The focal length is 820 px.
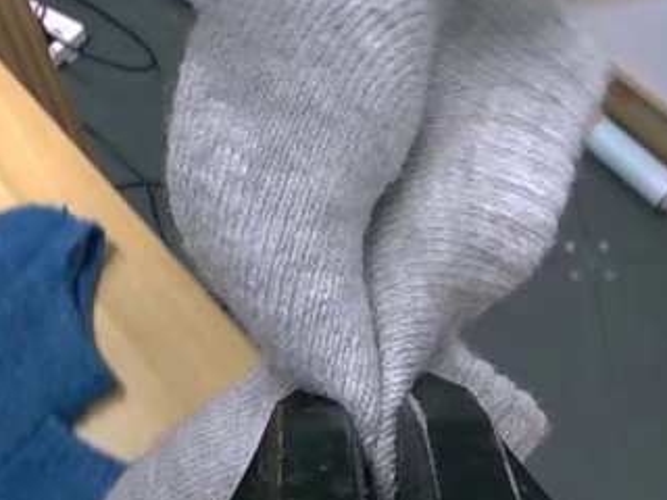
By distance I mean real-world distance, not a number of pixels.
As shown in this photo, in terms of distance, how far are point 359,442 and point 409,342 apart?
0.016m

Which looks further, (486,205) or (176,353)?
(176,353)

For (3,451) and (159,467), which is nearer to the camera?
(159,467)

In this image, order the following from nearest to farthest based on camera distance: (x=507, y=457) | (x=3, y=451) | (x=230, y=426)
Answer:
(x=507, y=457)
(x=230, y=426)
(x=3, y=451)

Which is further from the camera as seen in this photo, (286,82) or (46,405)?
(46,405)

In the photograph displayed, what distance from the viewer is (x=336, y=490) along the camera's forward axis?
0.233 ft

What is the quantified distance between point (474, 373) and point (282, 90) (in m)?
0.043

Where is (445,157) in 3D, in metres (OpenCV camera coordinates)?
(0.013, -0.011, 0.098)

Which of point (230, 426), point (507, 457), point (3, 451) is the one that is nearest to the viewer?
point (507, 457)

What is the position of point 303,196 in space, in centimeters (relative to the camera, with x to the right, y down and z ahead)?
(-0.3, -0.6, 8.9)

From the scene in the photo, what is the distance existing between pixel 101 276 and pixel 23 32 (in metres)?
0.215

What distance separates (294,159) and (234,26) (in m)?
0.016

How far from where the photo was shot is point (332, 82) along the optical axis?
89 mm

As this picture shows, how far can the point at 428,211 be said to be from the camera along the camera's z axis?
0.097 metres

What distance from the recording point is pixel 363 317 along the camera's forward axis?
0.297 feet

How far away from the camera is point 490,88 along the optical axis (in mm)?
98

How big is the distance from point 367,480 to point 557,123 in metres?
0.047

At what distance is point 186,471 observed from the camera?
0.107 m

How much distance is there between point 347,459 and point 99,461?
0.212 m

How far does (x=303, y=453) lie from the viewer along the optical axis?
0.249 ft

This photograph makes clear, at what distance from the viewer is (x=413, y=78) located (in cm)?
9.1

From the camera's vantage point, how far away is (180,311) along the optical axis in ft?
0.993

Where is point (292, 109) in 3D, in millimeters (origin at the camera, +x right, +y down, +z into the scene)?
(-4, -15, 89)
